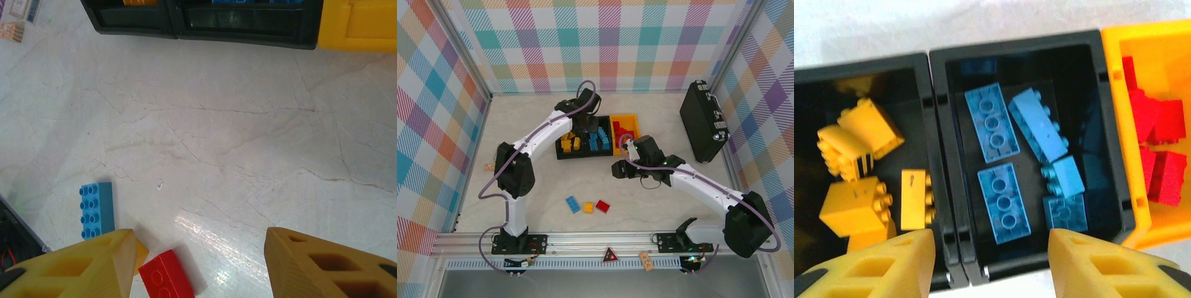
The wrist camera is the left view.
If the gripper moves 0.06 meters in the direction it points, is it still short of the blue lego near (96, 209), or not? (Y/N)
Y
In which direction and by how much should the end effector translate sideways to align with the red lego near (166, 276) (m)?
Best guess: 0.028 meters left.
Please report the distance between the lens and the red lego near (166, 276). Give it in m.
The red lego near (166, 276) sits about 0.216 meters away.
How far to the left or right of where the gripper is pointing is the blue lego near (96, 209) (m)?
It comes to 0.114 meters left.
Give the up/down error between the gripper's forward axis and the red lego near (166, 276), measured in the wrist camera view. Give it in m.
Target offset 0.124 meters down.
